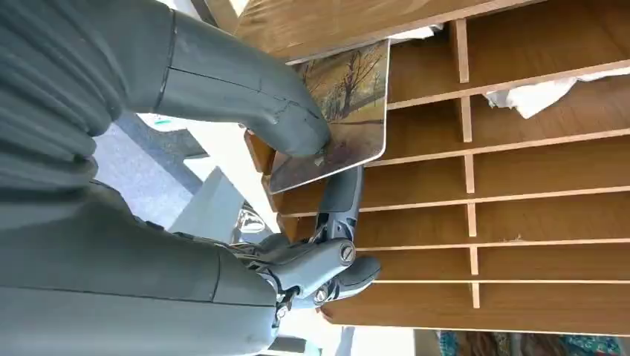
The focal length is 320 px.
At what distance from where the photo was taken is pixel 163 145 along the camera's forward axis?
1.509m

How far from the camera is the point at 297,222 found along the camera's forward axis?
196 mm

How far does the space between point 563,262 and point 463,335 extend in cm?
64.4

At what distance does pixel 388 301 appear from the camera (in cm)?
19.9

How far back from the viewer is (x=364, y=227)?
181mm

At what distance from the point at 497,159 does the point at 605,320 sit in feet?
0.327

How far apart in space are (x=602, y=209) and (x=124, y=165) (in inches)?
74.48

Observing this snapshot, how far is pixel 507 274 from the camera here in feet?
0.535

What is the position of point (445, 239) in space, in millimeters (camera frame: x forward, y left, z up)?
(161, -65, -30)

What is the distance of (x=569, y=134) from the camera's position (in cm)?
12.3

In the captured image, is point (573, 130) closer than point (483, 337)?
Yes

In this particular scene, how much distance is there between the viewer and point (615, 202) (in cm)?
14.5

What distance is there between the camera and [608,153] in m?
0.138

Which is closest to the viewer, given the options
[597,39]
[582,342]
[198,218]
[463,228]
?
[597,39]

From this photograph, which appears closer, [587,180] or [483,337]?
[587,180]

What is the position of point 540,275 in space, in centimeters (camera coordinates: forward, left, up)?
(15.8, -11.1, -4.7)

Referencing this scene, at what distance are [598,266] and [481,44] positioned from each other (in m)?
0.120

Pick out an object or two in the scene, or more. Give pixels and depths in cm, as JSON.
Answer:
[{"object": "wooden divided tray", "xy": [520, 215], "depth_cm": 15.6}]
